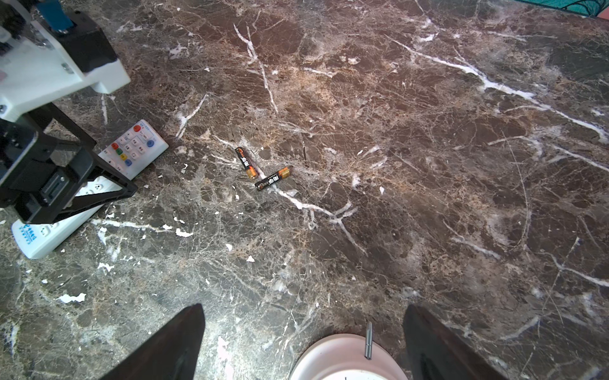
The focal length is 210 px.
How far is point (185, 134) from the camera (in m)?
0.284
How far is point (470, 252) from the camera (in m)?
0.219
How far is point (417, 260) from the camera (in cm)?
22.1
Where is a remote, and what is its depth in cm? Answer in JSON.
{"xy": [140, 145], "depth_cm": 26.1}
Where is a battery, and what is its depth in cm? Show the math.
Location: (280, 174)
Edges: (255, 187), (289, 170)
Size in the image = sqrt((289 - 255)**2 + (187 - 170)**2) = 38 px
True size ~ 4.3 cm
Depth = focal length * true size / size in the image = 210 * 4.3 / 38 = 23.8 cm
